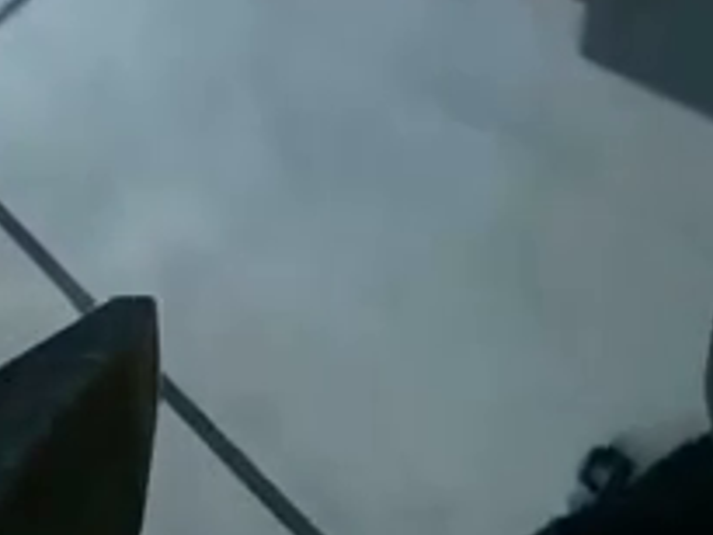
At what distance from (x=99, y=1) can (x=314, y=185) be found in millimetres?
696

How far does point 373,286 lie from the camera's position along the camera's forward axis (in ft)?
5.656

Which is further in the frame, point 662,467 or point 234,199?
point 234,199

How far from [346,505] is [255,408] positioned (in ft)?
0.858

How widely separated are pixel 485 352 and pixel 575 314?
185 millimetres

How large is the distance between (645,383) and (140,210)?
1.184 m

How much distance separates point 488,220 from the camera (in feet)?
4.889

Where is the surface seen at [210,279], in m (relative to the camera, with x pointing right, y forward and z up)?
(-0.270, 2.099, -0.019)

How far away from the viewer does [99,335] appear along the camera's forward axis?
9.5 centimetres

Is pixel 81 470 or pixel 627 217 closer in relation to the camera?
pixel 81 470

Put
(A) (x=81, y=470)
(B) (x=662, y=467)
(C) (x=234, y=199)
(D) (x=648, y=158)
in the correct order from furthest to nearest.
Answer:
(C) (x=234, y=199) > (D) (x=648, y=158) > (B) (x=662, y=467) > (A) (x=81, y=470)

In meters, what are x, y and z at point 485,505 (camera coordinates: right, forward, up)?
(0.182, 1.665, -0.336)

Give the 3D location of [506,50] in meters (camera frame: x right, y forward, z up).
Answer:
(0.184, 1.385, 0.269)

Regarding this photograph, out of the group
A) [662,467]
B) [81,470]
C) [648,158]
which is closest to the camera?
[81,470]

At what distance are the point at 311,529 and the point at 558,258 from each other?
0.872 m

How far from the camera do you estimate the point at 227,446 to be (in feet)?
7.302

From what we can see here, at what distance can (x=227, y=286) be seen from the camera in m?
2.058

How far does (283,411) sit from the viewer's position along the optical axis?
6.645 feet

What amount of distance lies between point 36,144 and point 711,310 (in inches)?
67.67

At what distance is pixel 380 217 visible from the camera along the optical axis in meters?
1.664

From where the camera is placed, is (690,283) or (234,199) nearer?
(690,283)

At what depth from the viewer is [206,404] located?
224.1 centimetres

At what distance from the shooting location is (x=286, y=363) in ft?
6.458
